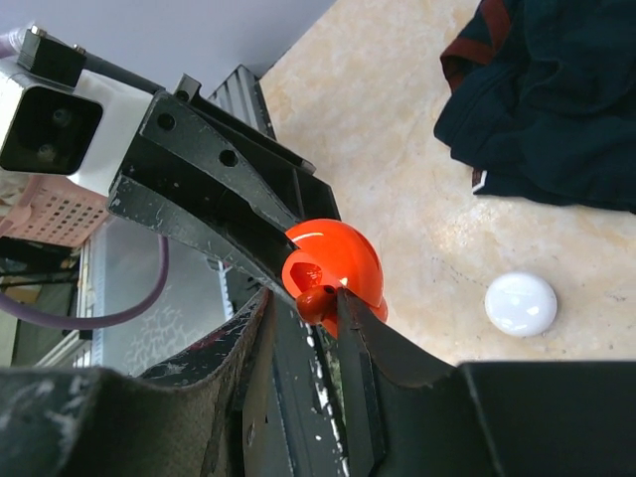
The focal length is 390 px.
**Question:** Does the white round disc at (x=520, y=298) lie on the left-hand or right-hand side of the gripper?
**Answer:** right

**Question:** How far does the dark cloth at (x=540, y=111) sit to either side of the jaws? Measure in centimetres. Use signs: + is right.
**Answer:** 17.1

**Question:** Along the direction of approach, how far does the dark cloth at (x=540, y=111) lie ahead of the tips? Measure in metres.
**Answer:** 0.180

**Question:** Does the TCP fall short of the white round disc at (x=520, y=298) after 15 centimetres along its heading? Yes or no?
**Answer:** No.

